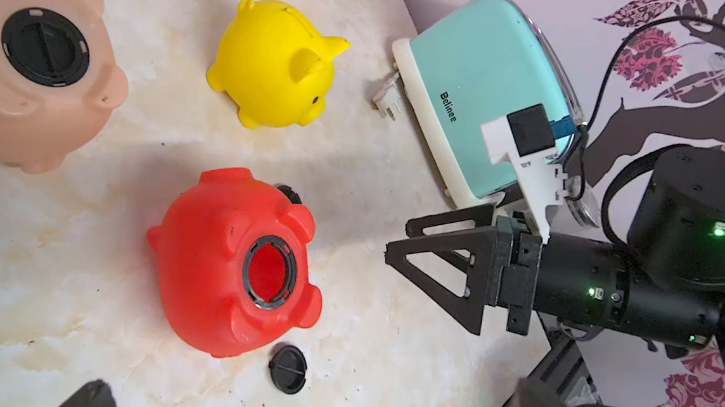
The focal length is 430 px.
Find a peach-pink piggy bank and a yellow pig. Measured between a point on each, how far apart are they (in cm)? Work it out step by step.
Peach-pink piggy bank: at (18, 75), depth: about 22.6 cm
Yellow pig: at (271, 69), depth: about 38.3 cm
Difference across the image: about 12.7 cm
Depth difference = 38.3 - 22.6 = 15.7 cm
Total distance = sqrt(difference across the image^2 + depth difference^2) = sqrt(12.7^2 + 15.7^2) = 20.2 cm
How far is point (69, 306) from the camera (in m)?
0.281
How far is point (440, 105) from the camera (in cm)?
63.2
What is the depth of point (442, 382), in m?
0.479
